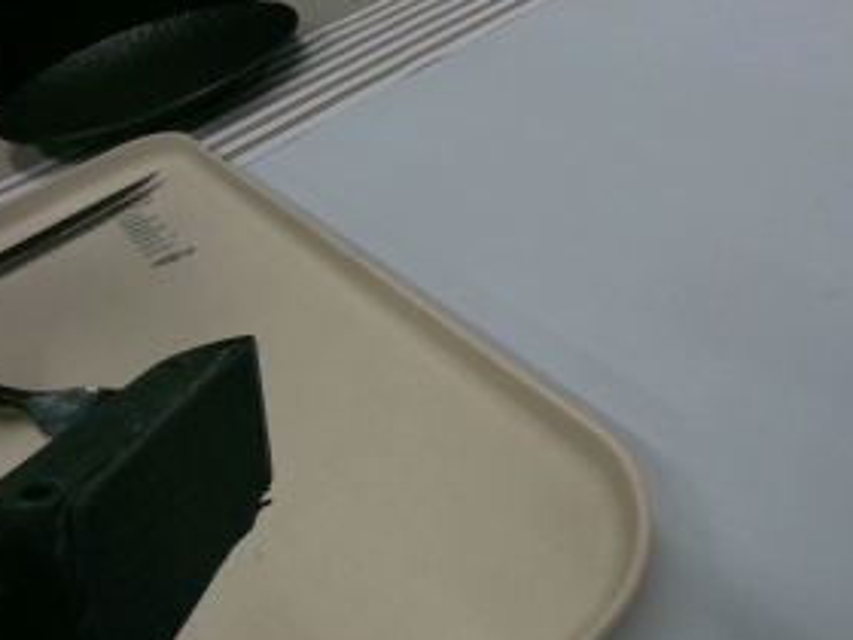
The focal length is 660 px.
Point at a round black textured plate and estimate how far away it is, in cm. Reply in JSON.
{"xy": [144, 77], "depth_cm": 47.3}
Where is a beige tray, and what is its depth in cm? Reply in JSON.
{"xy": [440, 556], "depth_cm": 16.5}
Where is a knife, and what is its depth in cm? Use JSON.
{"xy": [83, 217], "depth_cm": 33.2}
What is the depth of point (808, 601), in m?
0.14
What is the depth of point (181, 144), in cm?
36.7
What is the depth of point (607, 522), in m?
0.16
